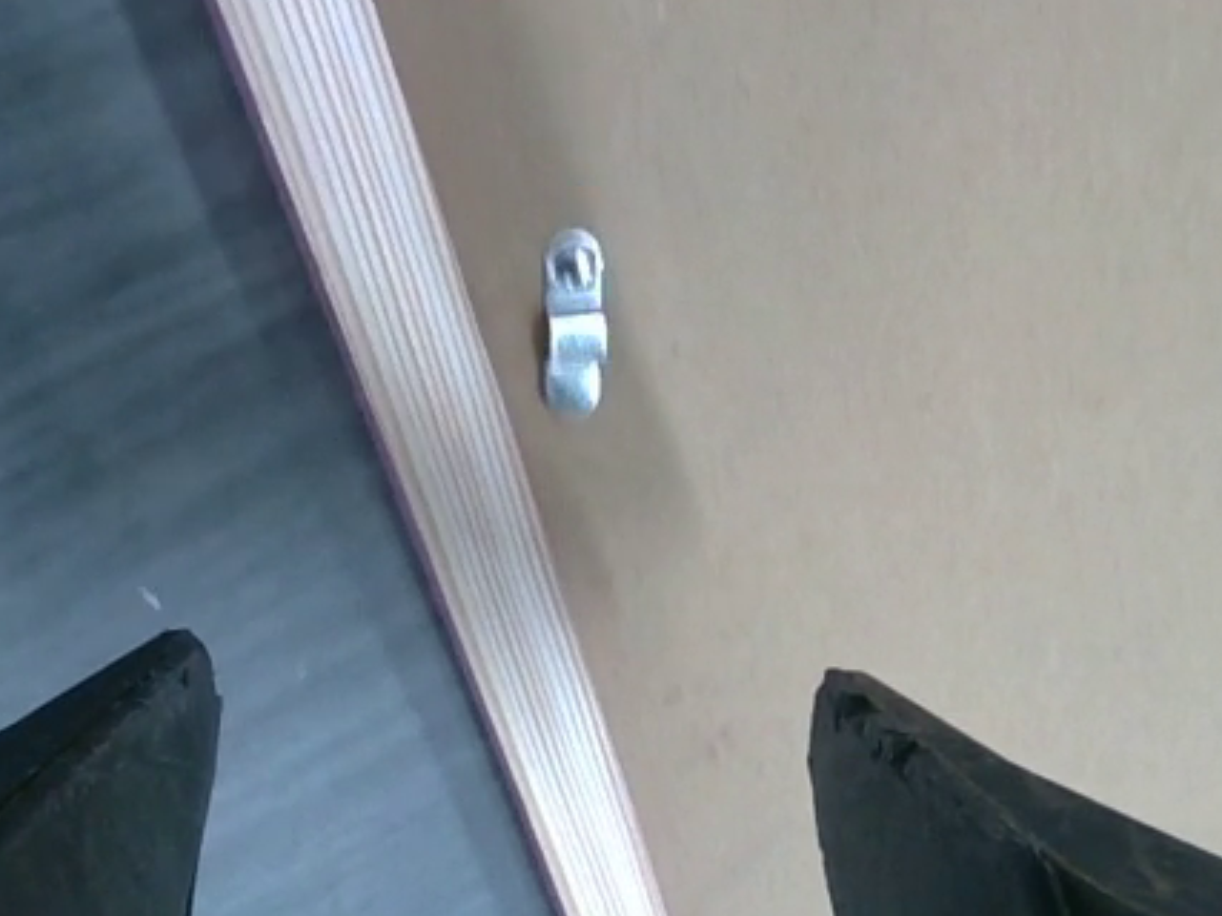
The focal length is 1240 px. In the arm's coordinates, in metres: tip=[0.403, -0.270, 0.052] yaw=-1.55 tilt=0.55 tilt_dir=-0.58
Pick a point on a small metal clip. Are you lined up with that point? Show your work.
Small metal clip: pixel (573, 259)
Going straight down, the gripper lands at: (452, 584)
Offset right in the image ≈ 0.019 m
Offset up in the image ≈ 0.043 m
Image right, in the arm's axes = (cos(yaw), sin(yaw)) = (cos(-1.55), sin(-1.55)) = (0.021, -1.000)
Image up, in the arm's axes = (-sin(yaw), cos(yaw)) = (1.000, 0.021)
Move = offset right × image right + offset up × image up = 0.019 × (0.021, -1.000) + 0.043 × (1.000, 0.021) = (0.043, -0.018) m
Target = tip + move = (0.403, -0.270) + (0.043, -0.018) = (0.446, -0.288) m
Distance to move = √(0.043² + (-0.018)²) = 0.047 m
Lined up (within 0.02 m)? 0.047 ≥ 0.02, so no
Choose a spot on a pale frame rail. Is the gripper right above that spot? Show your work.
Pale frame rail: pixel (370, 241)
Going straight down, the gripper lands at: (452, 584)
Offset right in the image ≈ -0.010 m
Offset up in the image ≈ 0.048 m
Image right, in the arm's axes = (cos(yaw), sin(yaw)) = (cos(-1.55), sin(-1.55)) = (0.021, -1.000)
Image up, in the arm's axes = (-sin(yaw), cos(yaw)) = (1.000, 0.021)
Move = offset right × image right + offset up × image up = -0.010 × (0.021, -1.000) + 0.048 × (1.000, 0.021) = (0.048, 0.011) m
Target = tip + move = (0.403, -0.270) + (0.048, 0.011) = (0.451, -0.259) m
Distance to move = √(0.048² + 0.011²) = 0.049 m
Lined up (within 0.02 m)? 0.049 ≥ 0.02, so no
